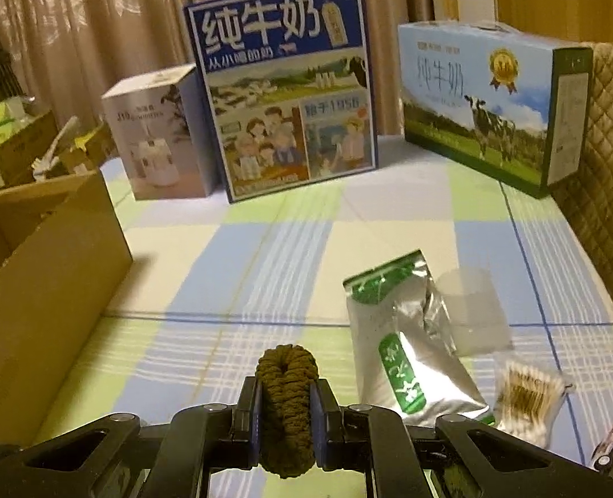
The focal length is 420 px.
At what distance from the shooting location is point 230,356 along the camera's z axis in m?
0.361

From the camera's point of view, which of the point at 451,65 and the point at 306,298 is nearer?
the point at 306,298

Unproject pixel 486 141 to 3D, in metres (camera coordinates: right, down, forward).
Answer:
(0.252, -0.154, 0.549)

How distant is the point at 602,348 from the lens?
304mm

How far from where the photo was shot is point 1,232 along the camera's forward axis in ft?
1.598

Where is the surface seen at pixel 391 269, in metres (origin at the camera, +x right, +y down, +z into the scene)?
(0.078, 0.018, 0.385)

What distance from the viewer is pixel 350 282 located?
15.94 inches

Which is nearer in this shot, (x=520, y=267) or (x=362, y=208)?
(x=520, y=267)

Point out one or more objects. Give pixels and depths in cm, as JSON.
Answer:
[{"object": "pouch", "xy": [406, 349], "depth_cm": 28.7}, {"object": "open cardboard box", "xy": [18, 292], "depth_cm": 29.6}, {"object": "blue milk carton", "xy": [286, 92], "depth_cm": 52.7}, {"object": "white box", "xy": [161, 137], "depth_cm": 57.0}]

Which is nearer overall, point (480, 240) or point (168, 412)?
point (168, 412)

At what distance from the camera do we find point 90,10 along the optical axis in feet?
4.603

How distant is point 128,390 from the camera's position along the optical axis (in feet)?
1.101

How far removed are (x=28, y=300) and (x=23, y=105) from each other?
1.400 metres

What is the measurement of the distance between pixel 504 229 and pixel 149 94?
0.487m

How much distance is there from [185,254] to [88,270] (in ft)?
0.416

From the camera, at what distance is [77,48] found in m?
1.498

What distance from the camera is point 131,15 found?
1406mm

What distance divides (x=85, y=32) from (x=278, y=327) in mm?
1709
